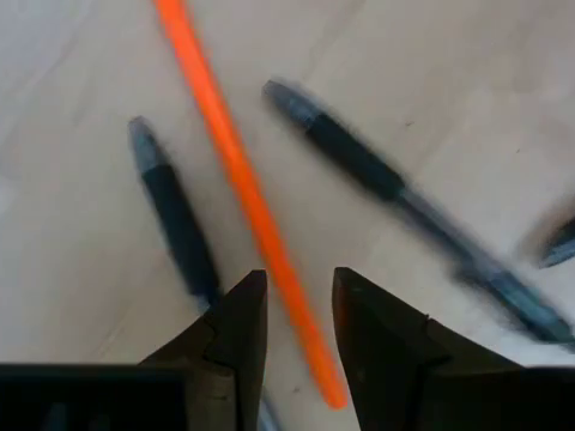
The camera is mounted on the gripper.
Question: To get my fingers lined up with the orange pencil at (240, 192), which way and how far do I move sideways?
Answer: left by 15 millimetres

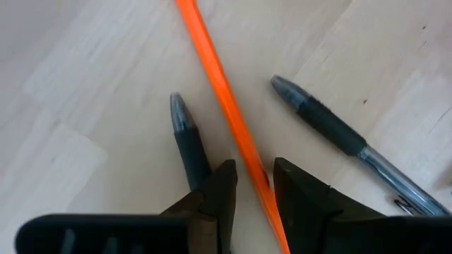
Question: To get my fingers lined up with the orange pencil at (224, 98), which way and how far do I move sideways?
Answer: left by 12 millimetres

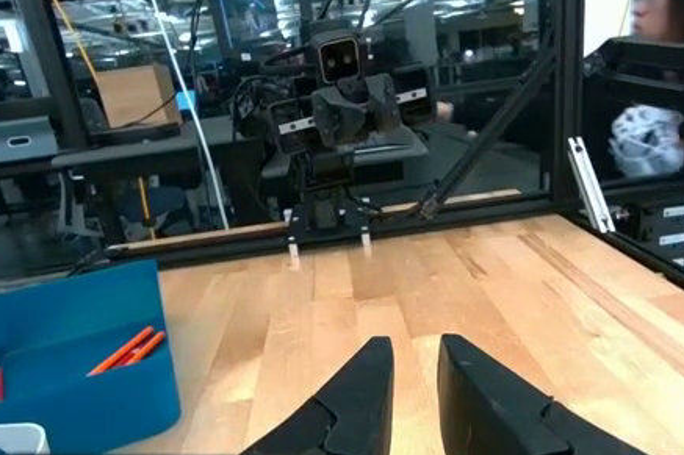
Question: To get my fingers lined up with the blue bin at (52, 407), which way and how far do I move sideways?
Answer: left by 230 millimetres

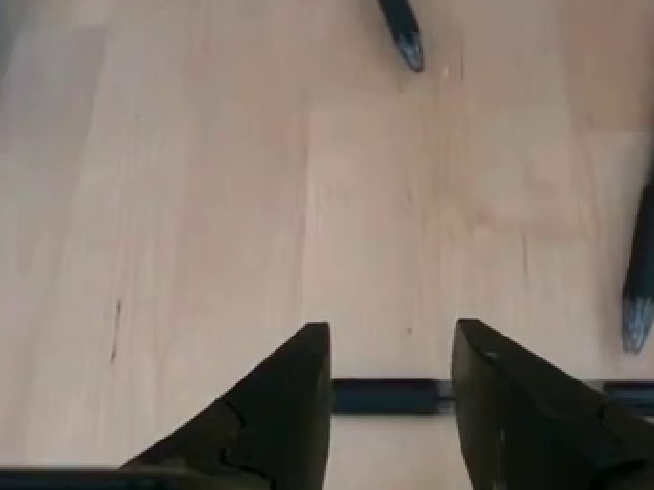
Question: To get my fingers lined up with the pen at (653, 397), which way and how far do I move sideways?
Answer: right by 83 millimetres

